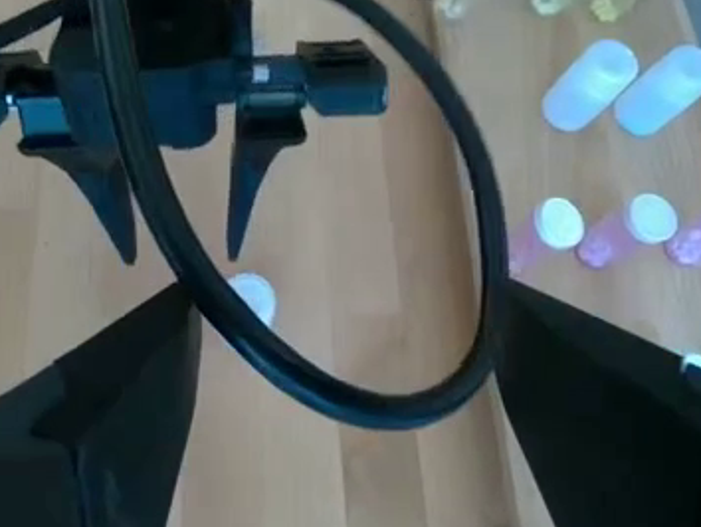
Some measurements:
how far do the fingers have to go forward to get to the white bottle near (682, 78)
(1) 293 mm
(2) 1380 mm
(3) 636 mm
(1) 293 mm
Looking at the image, is the white bottle near (682, 78) situated on the gripper's left or right?
(1) right
(2) left
(1) right
